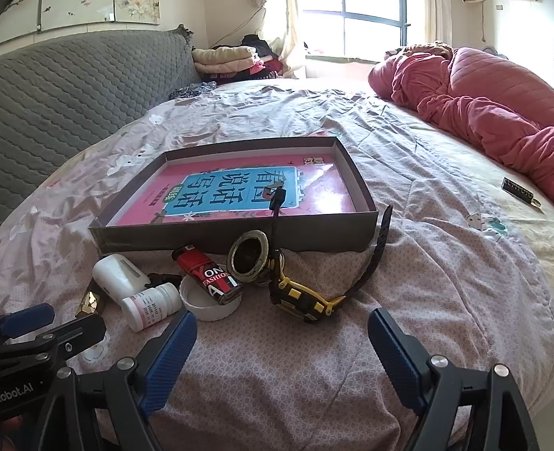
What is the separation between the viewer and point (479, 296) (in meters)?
0.16

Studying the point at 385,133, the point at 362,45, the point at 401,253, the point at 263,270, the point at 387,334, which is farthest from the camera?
the point at 362,45

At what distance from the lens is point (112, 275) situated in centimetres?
18.1

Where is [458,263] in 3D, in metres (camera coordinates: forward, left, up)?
(0.187, -0.177, -0.034)

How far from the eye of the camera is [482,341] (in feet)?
0.41

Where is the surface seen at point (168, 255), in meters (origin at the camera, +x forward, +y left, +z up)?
(0.222, 0.106, -0.028)

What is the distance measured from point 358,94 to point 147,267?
942 millimetres

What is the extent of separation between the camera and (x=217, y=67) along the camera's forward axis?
1631 mm

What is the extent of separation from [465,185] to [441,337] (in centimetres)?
27.5

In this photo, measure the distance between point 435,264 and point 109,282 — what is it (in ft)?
0.95

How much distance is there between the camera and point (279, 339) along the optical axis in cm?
15.4

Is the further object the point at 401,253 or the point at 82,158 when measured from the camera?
the point at 82,158

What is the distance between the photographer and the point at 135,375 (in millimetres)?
60

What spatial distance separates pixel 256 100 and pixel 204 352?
0.84 m

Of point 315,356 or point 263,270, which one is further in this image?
point 263,270

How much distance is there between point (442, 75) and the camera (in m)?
0.65

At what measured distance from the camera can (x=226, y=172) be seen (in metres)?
0.35

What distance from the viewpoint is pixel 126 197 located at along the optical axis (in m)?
0.30

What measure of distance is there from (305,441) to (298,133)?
1.693 feet

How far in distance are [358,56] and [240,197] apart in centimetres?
362.5

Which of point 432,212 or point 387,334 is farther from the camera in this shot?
point 432,212

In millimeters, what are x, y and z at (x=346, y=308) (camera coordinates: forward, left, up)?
(167, -51, -60)

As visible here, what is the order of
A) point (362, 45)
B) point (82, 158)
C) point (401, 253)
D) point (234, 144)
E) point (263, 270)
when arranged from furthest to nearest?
point (362, 45) > point (82, 158) > point (234, 144) > point (401, 253) > point (263, 270)
